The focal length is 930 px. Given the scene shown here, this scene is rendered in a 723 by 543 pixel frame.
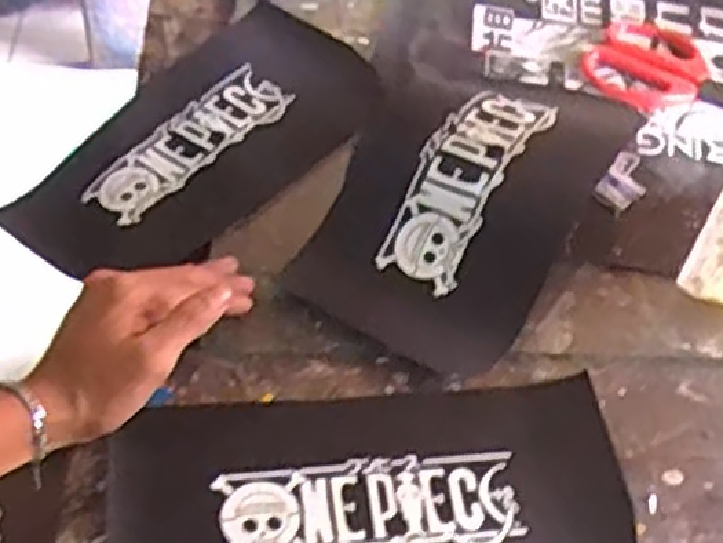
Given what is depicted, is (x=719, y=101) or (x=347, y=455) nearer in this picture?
(x=347, y=455)

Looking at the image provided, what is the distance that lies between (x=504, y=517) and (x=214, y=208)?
30.2cm

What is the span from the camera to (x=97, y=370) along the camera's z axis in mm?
483

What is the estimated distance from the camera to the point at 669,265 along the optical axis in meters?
0.61

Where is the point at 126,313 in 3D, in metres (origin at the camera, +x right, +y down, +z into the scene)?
(-0.123, 0.023, 0.487)

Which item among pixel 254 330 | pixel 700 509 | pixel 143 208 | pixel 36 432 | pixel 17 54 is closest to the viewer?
pixel 36 432

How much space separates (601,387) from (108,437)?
11.29 inches

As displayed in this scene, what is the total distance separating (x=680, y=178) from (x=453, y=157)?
7.10 inches

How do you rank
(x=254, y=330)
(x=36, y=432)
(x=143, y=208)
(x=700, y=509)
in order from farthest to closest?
(x=143, y=208) > (x=254, y=330) > (x=700, y=509) > (x=36, y=432)

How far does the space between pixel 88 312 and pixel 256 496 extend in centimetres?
13.4

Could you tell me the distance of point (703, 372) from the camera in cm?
57.2

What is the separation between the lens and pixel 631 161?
0.67m

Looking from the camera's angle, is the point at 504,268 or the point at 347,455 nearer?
the point at 347,455

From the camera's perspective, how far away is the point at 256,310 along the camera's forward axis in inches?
22.29

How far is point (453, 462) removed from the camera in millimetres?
518

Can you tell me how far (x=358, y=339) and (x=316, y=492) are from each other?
0.330ft

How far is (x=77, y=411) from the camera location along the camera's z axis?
47.5 cm

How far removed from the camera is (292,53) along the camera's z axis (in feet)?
2.35

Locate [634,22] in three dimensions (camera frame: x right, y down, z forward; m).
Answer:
(0.215, -0.194, 0.773)

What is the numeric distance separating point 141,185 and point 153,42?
144 millimetres

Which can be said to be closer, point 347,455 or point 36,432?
point 36,432

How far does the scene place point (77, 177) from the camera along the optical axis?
0.65 meters

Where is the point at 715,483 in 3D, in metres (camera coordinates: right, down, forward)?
(0.200, 0.120, 0.522)
